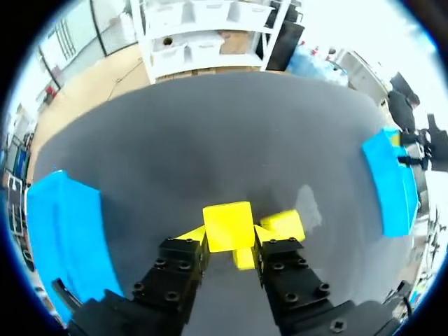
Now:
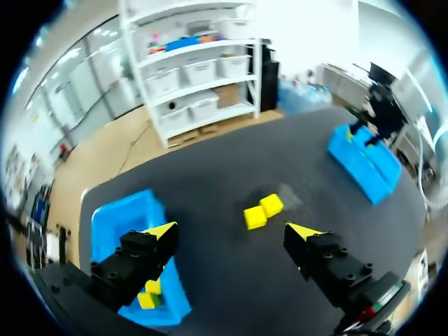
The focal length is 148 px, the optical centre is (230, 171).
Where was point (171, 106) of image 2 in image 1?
[166, 42]
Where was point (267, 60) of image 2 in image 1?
[290, 20]
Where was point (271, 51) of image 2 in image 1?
[299, 14]
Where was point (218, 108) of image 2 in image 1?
[221, 53]
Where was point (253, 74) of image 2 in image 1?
[271, 28]
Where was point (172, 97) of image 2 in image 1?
[170, 33]
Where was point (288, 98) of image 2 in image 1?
[301, 65]
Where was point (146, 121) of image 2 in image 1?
[138, 59]
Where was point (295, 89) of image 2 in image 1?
[311, 59]
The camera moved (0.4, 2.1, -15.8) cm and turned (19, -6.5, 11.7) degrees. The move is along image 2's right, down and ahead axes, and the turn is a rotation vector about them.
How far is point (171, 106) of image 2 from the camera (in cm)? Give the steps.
In image 1: (166, 42)
Lens distortion: too large to triangulate
Estimated depth ~ 122.0 cm
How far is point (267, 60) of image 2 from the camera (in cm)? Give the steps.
In image 1: (290, 20)
Lens distortion: too large to triangulate
Estimated depth ~ 126.0 cm
